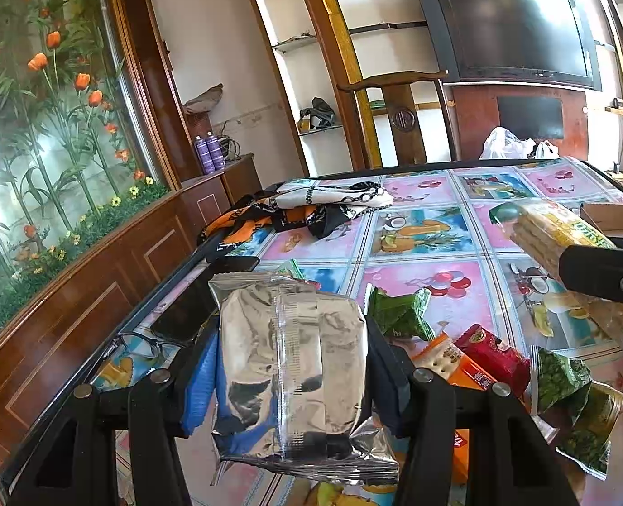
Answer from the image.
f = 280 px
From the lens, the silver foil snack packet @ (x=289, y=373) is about 94 mm away.
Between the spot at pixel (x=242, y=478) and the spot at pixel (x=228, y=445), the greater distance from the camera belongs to the spot at pixel (x=242, y=478).
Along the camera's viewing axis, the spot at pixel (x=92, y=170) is 878 mm out.
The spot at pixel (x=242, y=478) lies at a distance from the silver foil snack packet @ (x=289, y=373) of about 118 mm.
